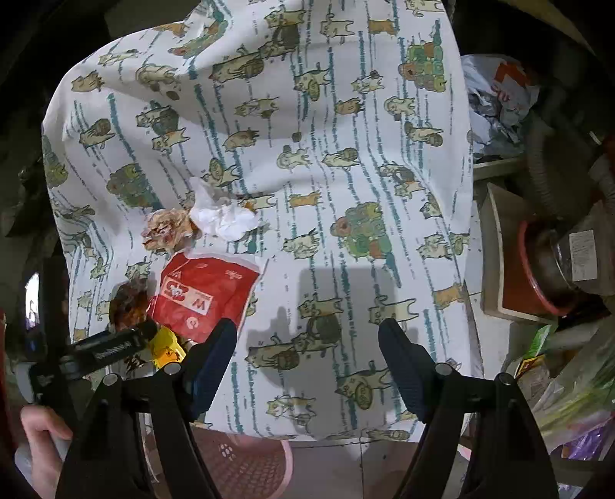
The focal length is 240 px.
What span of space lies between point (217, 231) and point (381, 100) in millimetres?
268

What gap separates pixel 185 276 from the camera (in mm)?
223

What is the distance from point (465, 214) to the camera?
279mm

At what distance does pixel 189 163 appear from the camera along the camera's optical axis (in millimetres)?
218

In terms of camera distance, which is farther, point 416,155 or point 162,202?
point 416,155

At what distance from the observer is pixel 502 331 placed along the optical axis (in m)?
0.34

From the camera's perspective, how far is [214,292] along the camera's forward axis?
22.0 cm

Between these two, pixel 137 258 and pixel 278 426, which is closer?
pixel 278 426

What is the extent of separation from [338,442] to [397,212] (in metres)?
0.50

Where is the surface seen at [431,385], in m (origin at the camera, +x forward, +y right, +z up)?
(0.065, 0.043, -0.044)

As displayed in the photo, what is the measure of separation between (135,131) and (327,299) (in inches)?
10.33

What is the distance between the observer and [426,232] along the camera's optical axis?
0.25 meters

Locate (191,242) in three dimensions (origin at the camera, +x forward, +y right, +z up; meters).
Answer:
(0.277, -0.148, 0.020)

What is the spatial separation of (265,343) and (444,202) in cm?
29.4

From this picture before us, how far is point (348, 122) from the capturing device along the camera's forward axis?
0.27 m

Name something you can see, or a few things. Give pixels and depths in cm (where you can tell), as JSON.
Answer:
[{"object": "wooden box", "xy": [496, 246], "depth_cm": 34.9}, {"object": "red bowl", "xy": [534, 269]}, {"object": "red carton", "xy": [204, 299], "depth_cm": 21.5}, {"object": "pink perforated basket", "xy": [246, 465]}]

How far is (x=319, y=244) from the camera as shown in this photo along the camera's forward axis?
0.26 meters

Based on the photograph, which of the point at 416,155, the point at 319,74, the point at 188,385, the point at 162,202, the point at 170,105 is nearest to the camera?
the point at 188,385
